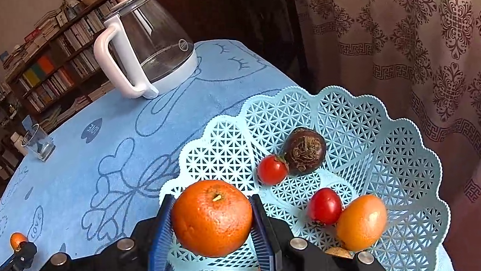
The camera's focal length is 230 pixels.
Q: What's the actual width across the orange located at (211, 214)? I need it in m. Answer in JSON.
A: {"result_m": 0.037}
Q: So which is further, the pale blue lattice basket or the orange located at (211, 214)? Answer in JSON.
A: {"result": "pale blue lattice basket"}
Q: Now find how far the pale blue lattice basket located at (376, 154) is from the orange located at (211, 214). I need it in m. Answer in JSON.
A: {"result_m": 0.162}
